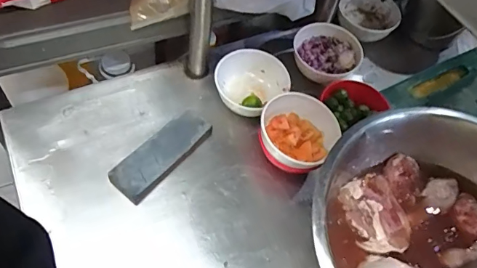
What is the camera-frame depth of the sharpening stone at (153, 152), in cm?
56.1
